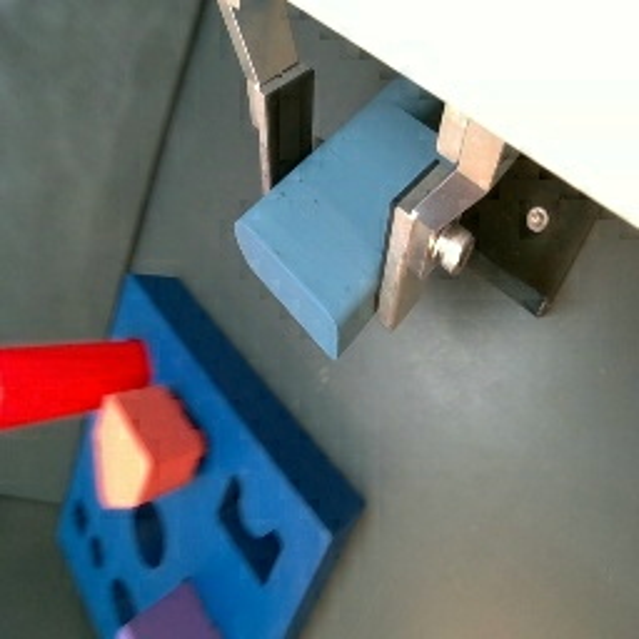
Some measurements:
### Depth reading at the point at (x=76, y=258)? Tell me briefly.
Close to 15.1 in.

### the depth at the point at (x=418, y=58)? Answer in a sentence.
Its depth is about 2.9 in.

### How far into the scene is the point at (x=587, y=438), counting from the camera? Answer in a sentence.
It's roughly 7.9 in from the lens.

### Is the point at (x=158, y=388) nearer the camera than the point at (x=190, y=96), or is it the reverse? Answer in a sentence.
Pretty sure it's the point at (x=158, y=388).

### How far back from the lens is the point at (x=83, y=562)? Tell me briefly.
Roughly 14.4 in from the viewpoint.

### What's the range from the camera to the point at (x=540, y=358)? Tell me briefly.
Roughly 8.3 in from the viewpoint.

